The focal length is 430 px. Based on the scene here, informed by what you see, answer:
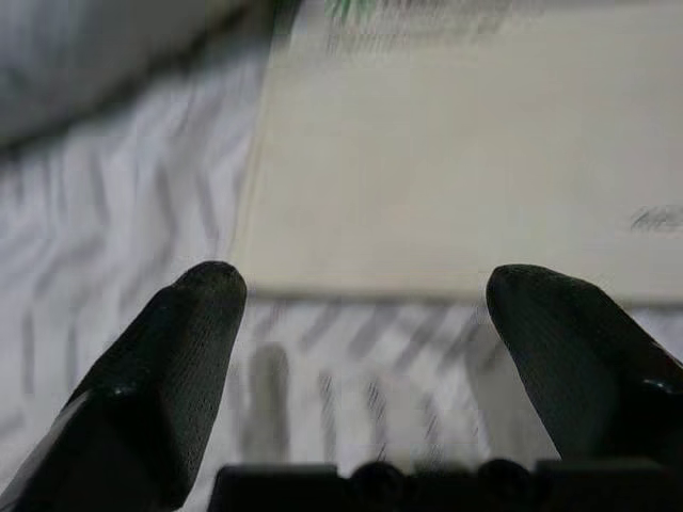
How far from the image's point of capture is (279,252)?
0.523 feet

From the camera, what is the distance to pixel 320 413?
0.455 feet

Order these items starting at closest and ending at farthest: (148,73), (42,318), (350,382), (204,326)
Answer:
(204,326) → (350,382) → (42,318) → (148,73)

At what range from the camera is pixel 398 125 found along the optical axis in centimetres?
17.3

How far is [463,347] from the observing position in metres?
0.14

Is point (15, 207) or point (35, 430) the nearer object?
point (35, 430)

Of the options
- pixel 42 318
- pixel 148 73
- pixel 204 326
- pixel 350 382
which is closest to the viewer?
pixel 204 326

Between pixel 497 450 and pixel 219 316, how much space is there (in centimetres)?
9.3

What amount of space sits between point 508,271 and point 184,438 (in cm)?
7.4

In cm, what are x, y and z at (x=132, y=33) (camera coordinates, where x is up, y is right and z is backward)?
(8.6, -8.3, -17.0)

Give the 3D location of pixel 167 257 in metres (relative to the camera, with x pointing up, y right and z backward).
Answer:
(-0.002, -0.067, -0.165)

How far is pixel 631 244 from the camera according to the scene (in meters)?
0.14

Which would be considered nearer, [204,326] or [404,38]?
[204,326]

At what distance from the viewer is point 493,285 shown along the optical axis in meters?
0.11

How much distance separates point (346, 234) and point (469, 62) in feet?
0.30

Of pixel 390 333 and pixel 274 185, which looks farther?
pixel 274 185

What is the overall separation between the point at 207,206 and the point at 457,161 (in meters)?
0.10

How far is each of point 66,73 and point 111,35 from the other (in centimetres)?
2.3

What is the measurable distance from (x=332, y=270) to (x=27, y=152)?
14.8 centimetres

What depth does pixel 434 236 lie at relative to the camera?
15.2 cm

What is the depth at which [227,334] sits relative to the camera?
0.308 feet

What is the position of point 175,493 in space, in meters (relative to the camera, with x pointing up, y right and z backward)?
(-0.038, -0.026, -0.068)

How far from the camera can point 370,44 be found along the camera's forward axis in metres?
0.19
